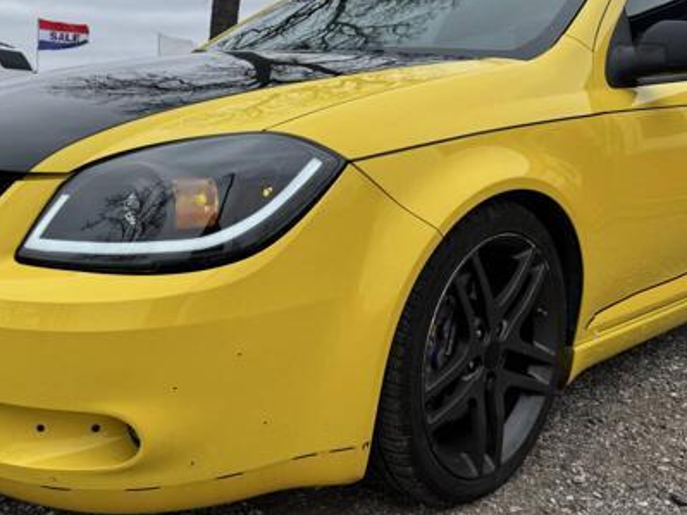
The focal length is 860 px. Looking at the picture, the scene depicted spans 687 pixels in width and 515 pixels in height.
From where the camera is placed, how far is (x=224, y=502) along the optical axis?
1.76 m

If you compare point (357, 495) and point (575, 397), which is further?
point (575, 397)

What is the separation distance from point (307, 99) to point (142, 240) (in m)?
0.52

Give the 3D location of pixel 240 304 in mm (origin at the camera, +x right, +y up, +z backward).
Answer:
(-189, -84, -1574)

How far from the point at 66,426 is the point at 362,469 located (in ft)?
2.05

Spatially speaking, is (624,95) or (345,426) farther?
(624,95)

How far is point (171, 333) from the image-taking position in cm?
153

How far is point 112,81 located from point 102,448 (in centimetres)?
100

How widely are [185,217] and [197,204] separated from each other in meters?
0.04

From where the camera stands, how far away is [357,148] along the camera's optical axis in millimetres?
1730

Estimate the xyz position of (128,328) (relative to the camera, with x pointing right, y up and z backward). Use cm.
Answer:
(-38, -12, -152)

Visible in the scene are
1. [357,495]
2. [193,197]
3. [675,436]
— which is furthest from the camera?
[675,436]

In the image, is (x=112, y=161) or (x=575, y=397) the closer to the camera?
(x=112, y=161)

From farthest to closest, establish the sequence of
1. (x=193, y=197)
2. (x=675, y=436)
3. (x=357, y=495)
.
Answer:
(x=675, y=436) → (x=357, y=495) → (x=193, y=197)

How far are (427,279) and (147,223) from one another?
61 cm

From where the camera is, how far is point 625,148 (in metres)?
2.42

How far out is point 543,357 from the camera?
7.53 feet

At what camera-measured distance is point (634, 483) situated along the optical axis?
7.61 feet

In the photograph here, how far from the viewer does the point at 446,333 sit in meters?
2.04

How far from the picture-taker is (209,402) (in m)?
1.61

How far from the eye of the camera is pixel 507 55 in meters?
2.32

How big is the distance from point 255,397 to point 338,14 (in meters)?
1.76

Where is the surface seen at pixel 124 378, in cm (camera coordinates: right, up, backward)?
(-39, -22, -154)
